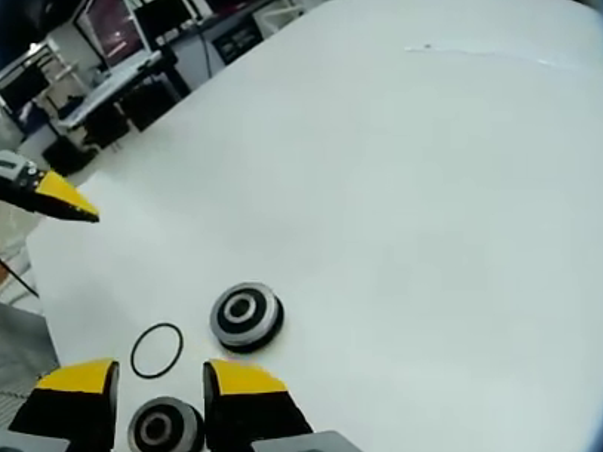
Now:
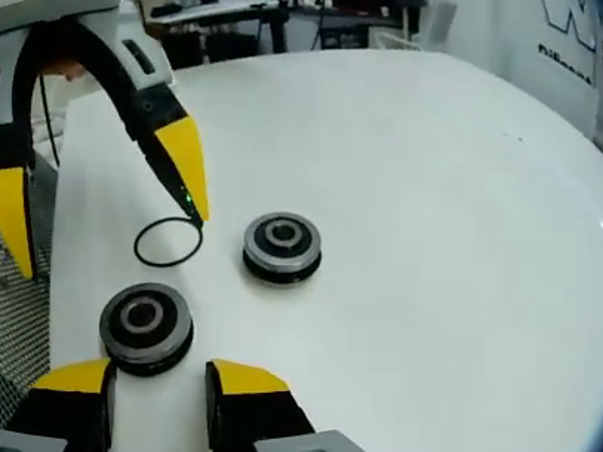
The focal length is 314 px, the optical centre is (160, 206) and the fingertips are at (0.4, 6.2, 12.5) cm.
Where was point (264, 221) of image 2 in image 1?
[220, 305]
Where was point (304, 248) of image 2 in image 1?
[263, 311]
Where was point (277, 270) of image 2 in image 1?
[248, 343]
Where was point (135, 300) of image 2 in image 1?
[147, 418]
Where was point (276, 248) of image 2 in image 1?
[239, 325]
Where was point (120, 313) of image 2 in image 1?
[140, 433]
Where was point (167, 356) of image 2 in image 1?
out of view
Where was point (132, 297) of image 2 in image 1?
[144, 416]
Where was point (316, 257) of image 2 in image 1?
[277, 311]
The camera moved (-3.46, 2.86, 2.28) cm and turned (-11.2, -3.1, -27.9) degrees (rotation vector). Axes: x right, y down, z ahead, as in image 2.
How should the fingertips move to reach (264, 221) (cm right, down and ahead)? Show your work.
In image 1: (220, 305)
Lens distortion: too large to triangulate
Depth by eye: about 16.8 cm
Right of the camera: about 5.8 cm
Down from the camera: about 0.9 cm
Offset = (right, down, depth) - fingertips = (5.8, 0.9, 16.8) - (0.4, 6.2, 12.5) = (5.4, -5.3, 4.3) cm
If I closed now, would that point be between the fingertips? no
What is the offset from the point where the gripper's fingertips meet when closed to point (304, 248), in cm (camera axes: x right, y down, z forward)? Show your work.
In image 1: (263, 311)
Lens distortion: too large to triangulate
Depth by eye: about 14.7 cm
Right of the camera: about 7.3 cm
Down from the camera: about 2.1 cm
Offset = (right, down, depth) - fingertips = (7.3, 2.1, 14.7) - (0.4, 6.2, 12.5) = (6.9, -4.1, 2.2) cm
If I closed now, would that point be between the fingertips? no
